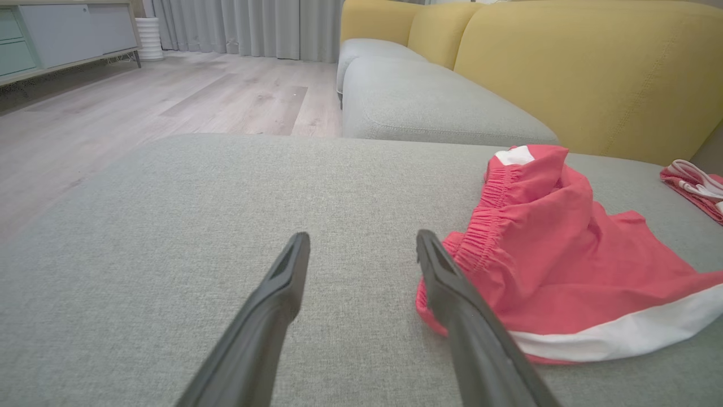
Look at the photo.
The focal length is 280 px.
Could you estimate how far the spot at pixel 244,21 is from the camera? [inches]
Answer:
roughly 125.9 in
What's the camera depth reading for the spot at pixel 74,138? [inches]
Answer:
roughly 47.3 in
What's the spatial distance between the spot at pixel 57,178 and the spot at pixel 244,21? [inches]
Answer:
roughly 123.7 in
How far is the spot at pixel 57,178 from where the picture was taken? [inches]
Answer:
roughly 37.3 in
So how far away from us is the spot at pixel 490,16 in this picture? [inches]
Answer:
roughly 48.7 in
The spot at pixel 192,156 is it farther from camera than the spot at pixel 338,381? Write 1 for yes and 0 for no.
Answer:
1
